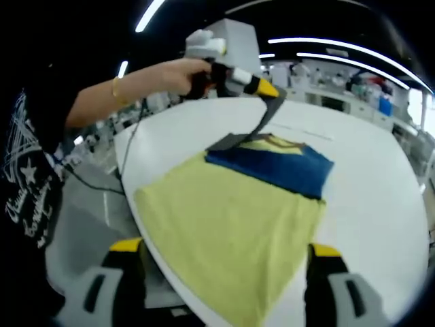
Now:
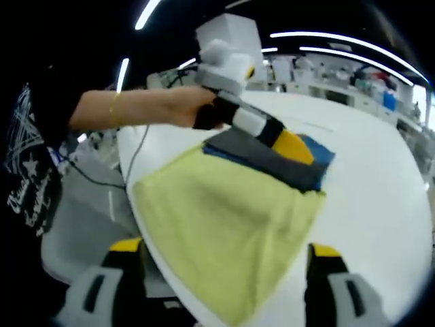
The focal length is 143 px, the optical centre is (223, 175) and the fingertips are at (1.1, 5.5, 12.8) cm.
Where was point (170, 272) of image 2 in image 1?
[176, 278]
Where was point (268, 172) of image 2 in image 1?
[270, 182]
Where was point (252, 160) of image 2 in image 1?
[254, 170]
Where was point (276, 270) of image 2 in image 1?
[283, 276]
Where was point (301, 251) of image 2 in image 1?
[304, 256]
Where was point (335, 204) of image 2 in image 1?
[336, 211]
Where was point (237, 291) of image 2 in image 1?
[245, 296]
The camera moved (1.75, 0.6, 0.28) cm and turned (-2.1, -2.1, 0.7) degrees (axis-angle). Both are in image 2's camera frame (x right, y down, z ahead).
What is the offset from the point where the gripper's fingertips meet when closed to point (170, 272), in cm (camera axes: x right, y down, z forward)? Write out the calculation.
Same point in image 1: (176, 278)
Lens distortion: too large to triangulate
Depth ≈ 15.5 cm
Right of the camera ≈ -7.2 cm
Down from the camera ≈ 13.4 cm
Offset = (right, down, depth) − fingertips = (-7.2, 13.4, 15.5) − (1.1, 5.5, 12.8) = (-8.3, 7.9, 2.7) cm
Between the fingers? no
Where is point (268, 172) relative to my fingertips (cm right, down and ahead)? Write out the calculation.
Same point in image 1: (270, 182)
Lens distortion: small
Without the rotation = (270, 182) rotated by (2.1, 2.1, -0.7) degrees = (276, 176)
Parallax in x = 276 − 268 = 8 px, too small to triangulate
Depth ≈ 27.4 cm
Right of the camera ≈ 8.9 cm
Down from the camera ≈ -0.5 cm
Offset = (right, down, depth) − fingertips = (8.9, -0.5, 27.4) − (1.1, 5.5, 12.8) = (7.8, -6.0, 14.6) cm
Between the fingers? no
